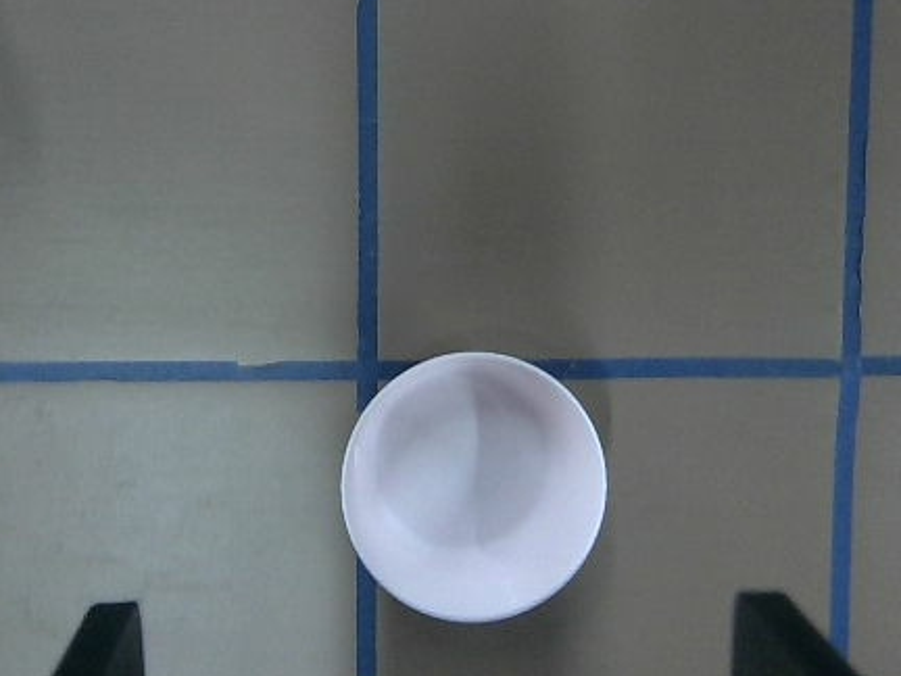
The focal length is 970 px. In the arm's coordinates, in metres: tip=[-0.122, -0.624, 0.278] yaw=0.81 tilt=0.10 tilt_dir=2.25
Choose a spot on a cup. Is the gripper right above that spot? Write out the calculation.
Cup: pixel (472, 474)
Spot straight below the gripper: (381, 393)
Offset right in the image ≈ 0.044 m
Offset up in the image ≈ -0.046 m
Image right, in the arm's axes = (cos(yaw), sin(yaw)) = (cos(0.81), sin(0.81)) = (0.689, 0.724)
Image up, in the arm's axes = (-sin(yaw), cos(yaw)) = (-0.724, 0.689)
Move = offset right · image right + offset up · image up = 0.044 · (0.689, 0.724) + (-0.046) · (-0.724, 0.689) = (0.064, 0.000) m
Target = tip + move = (-0.122, -0.624) + (0.064, 0.000) = (-0.058, -0.624) m
Length of the move = √(0.064² + 0.000²) = 0.064 m
Lined up (within 0.02 m)? 0.064 ≥ 0.02, so no
